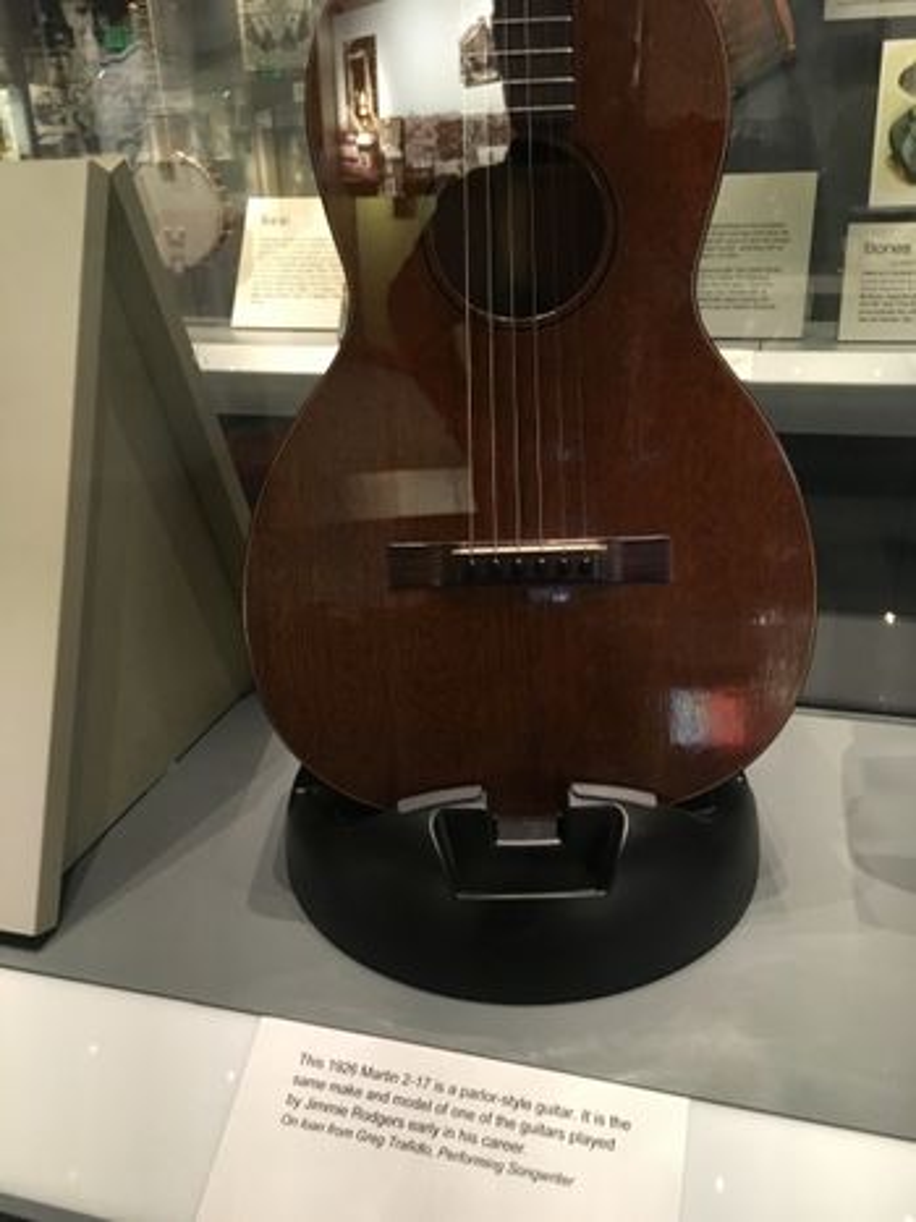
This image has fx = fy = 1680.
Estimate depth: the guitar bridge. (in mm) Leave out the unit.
924
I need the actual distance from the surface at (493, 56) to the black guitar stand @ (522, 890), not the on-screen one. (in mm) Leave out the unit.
451
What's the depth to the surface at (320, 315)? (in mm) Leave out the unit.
1158
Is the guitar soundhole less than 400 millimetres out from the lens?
Nope.
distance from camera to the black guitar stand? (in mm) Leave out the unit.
909
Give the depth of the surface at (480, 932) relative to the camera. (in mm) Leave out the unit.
905
